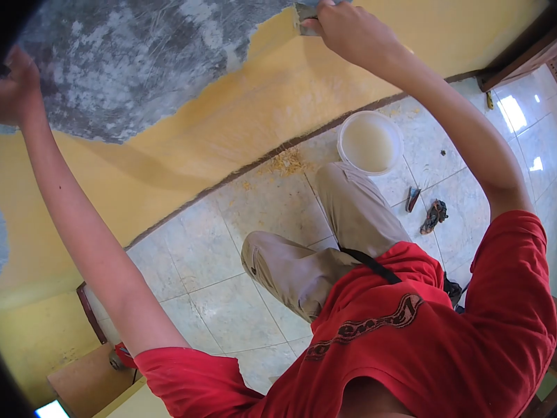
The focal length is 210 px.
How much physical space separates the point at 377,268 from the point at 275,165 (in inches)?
22.49

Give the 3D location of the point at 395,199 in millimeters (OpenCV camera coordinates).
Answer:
(462, -40, 758)

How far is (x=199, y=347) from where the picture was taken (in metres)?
1.020

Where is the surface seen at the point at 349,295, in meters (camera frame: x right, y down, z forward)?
(0.159, 0.200, 0.443)

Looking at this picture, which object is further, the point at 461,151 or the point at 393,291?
the point at 393,291

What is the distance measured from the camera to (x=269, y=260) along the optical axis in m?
0.605

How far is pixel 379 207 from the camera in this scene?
1.632 feet

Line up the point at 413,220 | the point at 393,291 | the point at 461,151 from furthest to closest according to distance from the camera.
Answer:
the point at 413,220
the point at 393,291
the point at 461,151

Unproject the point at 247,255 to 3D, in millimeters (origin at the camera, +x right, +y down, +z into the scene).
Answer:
(-99, 147, 666)

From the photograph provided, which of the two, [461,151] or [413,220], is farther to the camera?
[413,220]

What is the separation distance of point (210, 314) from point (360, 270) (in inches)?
34.05

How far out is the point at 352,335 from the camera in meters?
0.240

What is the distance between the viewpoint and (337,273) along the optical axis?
552mm

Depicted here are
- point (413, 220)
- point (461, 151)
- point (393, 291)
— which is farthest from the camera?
point (413, 220)

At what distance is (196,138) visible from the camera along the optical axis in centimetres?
44.1

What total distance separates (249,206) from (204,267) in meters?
0.393

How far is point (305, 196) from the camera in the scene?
2.766ft

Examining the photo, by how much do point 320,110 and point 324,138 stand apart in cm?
23.9

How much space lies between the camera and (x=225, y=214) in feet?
3.051

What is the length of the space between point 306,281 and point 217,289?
1.958 feet

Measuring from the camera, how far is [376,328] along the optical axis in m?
0.222

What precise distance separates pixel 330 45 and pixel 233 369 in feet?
1.479
